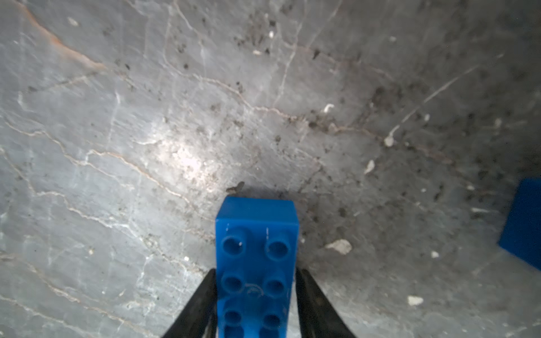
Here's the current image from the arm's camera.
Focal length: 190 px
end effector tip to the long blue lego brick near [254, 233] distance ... 0.03 m.
